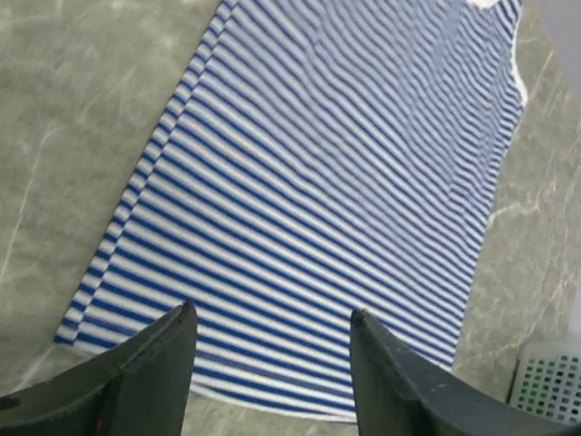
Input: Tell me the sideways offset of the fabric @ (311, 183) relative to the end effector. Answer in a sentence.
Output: Lining my fingers up with the fabric @ (311, 183) takes a sideways move of 1.8cm to the right.
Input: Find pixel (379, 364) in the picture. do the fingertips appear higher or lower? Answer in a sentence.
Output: In the picture, the fingertips appear higher than pixel (379, 364).
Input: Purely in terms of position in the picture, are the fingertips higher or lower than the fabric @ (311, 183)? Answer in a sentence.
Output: In the picture, the fingertips appear lower than the fabric @ (311, 183).
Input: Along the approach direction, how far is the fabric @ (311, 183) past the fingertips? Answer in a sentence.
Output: The approach depth from the fingertips to the fabric @ (311, 183) is about 18.9cm.
